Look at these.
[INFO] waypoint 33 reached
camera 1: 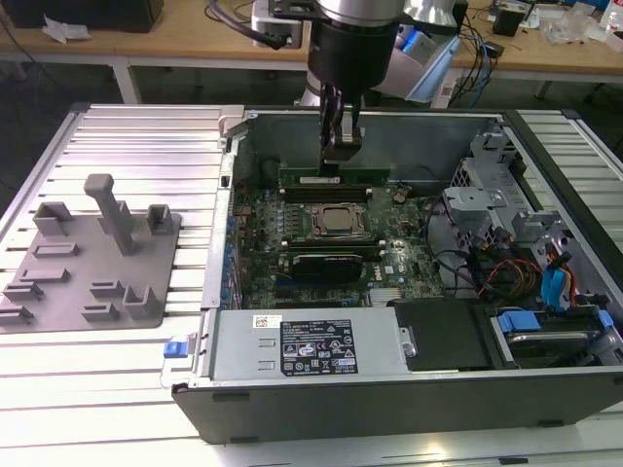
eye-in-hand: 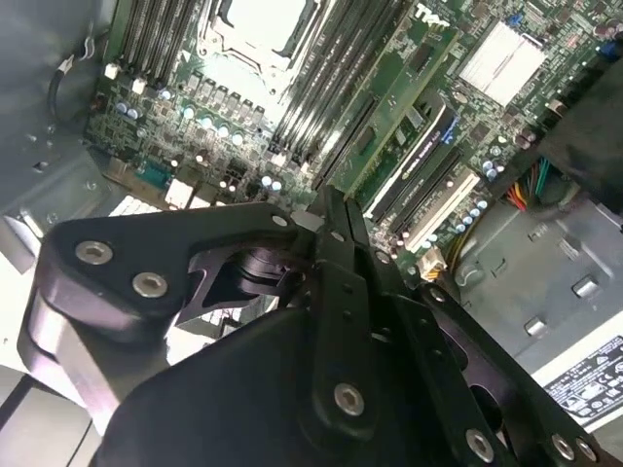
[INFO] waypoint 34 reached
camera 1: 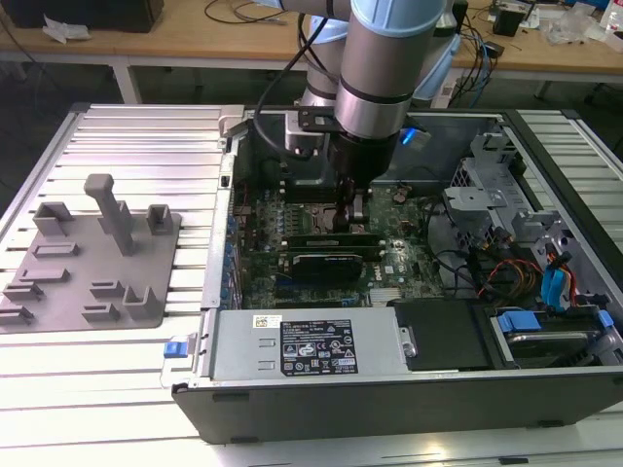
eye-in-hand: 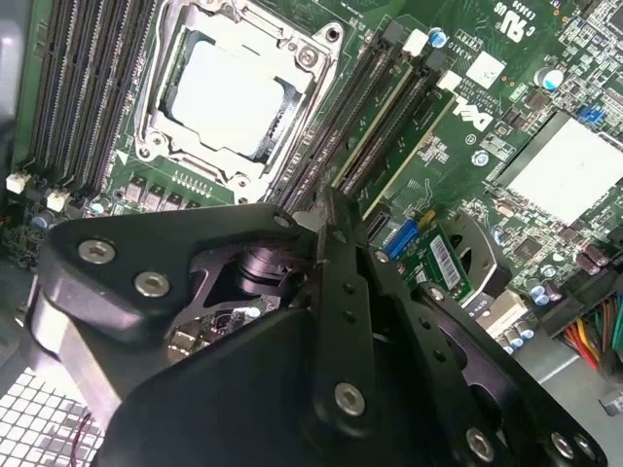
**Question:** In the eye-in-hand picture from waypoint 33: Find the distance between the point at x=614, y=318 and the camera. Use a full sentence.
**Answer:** The point at x=614, y=318 is at a depth of 20.6 centimetres.

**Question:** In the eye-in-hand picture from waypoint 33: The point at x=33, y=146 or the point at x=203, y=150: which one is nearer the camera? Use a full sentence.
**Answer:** Checking the point at x=33, y=146 against the point at x=203, y=150, the one with less depth is the point at x=33, y=146.

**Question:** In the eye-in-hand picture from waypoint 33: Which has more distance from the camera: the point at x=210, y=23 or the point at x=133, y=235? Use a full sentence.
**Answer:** Depth comparison of the point at x=133, y=235 and the point at x=210, y=23: the farther is the point at x=210, y=23.

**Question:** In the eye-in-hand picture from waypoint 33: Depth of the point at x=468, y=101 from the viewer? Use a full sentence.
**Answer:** The point at x=468, y=101 is at a depth of 28.9 centimetres.

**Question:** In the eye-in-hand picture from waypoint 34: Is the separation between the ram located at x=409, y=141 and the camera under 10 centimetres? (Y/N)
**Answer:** N.

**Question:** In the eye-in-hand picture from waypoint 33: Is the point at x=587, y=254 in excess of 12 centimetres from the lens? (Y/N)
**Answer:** Y.

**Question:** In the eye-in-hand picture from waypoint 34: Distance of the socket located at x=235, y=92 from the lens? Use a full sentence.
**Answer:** By my estimate, the socket located at x=235, y=92 is 17.3 centimetres from the camera.

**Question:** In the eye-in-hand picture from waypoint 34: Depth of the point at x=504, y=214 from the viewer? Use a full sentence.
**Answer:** The point at x=504, y=214 appears at a camera distance of 20.6 centimetres.

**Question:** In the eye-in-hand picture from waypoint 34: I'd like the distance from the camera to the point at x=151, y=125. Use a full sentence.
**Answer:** Measured from the camera, the point at x=151, y=125 is 18.5 centimetres away.

